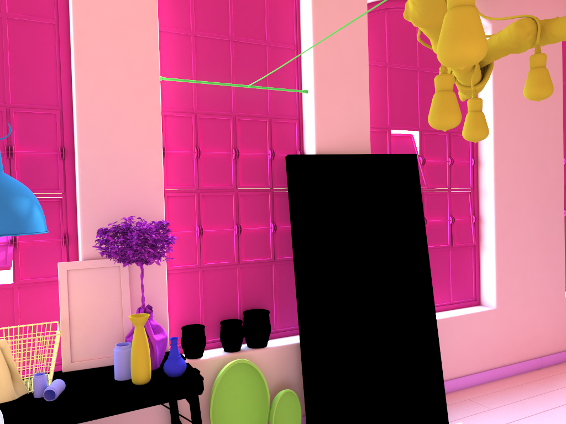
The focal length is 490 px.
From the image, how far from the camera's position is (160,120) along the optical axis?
11.1 feet

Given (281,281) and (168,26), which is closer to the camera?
(168,26)

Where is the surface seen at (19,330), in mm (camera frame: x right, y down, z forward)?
(-1717, 740, 3196)

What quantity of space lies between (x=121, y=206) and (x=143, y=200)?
15 centimetres

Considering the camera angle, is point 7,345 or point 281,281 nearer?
point 7,345

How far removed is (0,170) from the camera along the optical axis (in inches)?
93.5

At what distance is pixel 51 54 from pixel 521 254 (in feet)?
15.2

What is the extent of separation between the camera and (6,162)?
3.15m

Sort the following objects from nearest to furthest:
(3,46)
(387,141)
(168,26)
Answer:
(3,46)
(168,26)
(387,141)

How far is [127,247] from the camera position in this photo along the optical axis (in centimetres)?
293

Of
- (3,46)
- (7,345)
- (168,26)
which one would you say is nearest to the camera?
(7,345)

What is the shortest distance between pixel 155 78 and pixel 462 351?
12.1 ft

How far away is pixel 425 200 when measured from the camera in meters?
4.75

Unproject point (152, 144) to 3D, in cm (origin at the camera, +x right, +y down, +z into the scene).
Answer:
(-89, -50, 336)

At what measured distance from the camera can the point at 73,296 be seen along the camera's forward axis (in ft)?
10.2

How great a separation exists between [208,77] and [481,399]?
12.0 ft

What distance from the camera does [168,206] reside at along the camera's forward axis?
363cm

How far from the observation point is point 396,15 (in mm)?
4570

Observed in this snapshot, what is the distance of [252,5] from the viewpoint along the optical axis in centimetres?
392

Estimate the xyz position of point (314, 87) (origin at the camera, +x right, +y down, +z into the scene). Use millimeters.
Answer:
(255, -1046, 3933)

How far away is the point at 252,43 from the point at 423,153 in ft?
6.37

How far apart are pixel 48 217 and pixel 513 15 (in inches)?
186

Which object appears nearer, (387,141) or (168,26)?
(168,26)
